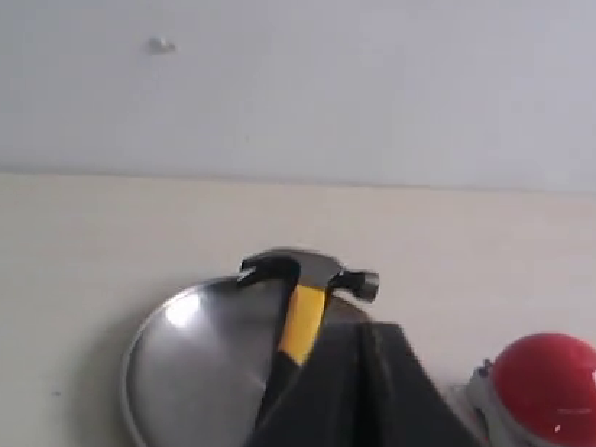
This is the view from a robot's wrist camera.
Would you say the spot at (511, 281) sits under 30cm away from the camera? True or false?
False.
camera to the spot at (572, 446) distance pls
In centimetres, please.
45.2cm.
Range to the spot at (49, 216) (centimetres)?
58.0cm.
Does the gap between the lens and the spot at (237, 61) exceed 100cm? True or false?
False.
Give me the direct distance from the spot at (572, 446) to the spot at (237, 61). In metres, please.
0.390m.
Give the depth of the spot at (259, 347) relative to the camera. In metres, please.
0.512m.
